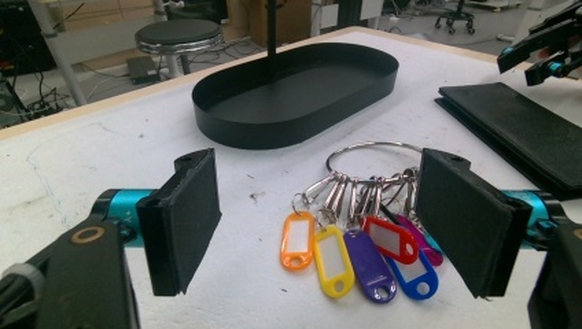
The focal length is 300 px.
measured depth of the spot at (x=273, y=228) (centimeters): 21.6
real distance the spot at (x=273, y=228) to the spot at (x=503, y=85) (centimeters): 37.1
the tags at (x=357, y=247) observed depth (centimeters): 19.3
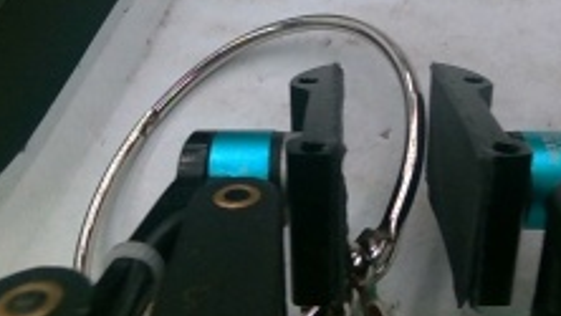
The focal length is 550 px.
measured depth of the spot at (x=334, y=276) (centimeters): 8.0
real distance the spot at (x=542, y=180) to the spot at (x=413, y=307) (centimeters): 4.5
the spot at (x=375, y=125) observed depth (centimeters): 12.6
